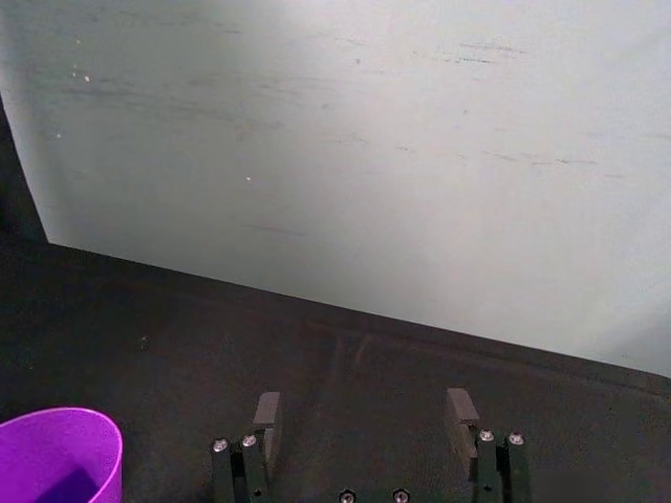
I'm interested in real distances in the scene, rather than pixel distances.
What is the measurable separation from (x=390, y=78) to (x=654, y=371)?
674mm

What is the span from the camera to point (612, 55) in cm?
54.1

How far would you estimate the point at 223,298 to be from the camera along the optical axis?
439 mm

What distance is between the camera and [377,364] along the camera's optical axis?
367 millimetres

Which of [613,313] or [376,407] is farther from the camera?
[613,313]

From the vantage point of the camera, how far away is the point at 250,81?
677 mm

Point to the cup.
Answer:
(58, 456)

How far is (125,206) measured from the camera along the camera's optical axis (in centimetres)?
84.0

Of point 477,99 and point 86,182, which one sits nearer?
point 477,99

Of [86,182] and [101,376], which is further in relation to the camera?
[86,182]

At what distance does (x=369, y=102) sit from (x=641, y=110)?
37.6 cm

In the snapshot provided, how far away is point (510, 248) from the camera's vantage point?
681 millimetres

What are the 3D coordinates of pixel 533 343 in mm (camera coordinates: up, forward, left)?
(-165, 741, -358)

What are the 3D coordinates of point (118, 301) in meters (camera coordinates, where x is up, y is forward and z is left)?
(-0.050, 0.417, 0.219)

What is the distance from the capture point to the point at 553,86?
0.573 metres

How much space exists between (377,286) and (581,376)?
42.3cm

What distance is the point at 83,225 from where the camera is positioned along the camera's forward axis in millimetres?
892

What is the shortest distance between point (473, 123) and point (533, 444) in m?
0.465
